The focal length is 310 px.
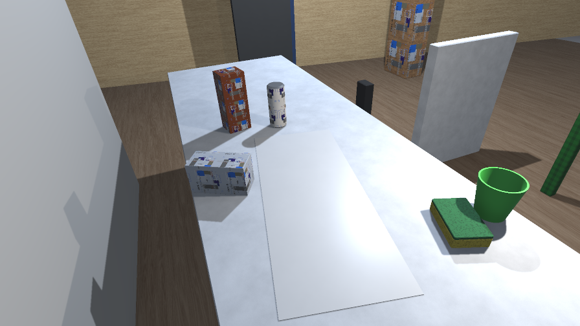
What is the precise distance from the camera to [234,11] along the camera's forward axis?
2.550m

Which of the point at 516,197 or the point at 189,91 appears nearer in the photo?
the point at 516,197

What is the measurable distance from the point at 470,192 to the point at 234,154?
1.738ft

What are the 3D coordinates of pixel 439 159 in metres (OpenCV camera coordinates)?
(0.865, -0.021, 1.794)

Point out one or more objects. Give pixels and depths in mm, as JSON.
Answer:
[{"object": "cup", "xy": [495, 199], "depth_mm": 566}, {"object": "can", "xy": [276, 104], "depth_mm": 928}, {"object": "box", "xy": [232, 99], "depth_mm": 909}]

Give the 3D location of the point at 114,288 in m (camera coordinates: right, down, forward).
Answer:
(-0.556, 0.398, 0.986)

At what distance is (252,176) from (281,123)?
0.287 m

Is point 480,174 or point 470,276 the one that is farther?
point 480,174

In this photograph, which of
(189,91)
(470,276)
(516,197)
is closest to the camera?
(470,276)

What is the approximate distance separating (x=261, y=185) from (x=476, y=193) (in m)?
0.449

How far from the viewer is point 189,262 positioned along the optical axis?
130.7 centimetres

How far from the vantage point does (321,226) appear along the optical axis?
0.613 metres

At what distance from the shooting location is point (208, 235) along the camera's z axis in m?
0.609

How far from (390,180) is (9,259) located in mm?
751

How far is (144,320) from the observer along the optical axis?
1.103m

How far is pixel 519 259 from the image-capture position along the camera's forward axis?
1.731 feet

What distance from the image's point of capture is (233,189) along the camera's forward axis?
70.1 cm

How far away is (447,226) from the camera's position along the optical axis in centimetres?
56.2
